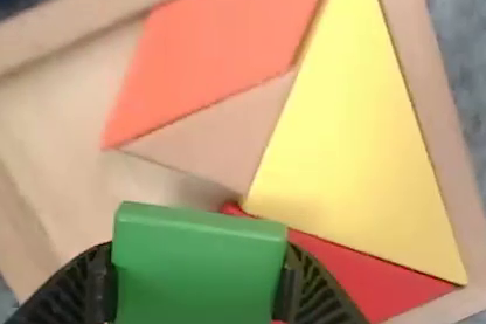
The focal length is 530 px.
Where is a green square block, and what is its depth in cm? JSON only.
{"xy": [199, 273], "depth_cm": 11.9}
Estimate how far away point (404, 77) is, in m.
0.14
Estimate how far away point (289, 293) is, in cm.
11.7
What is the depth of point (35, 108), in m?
0.14
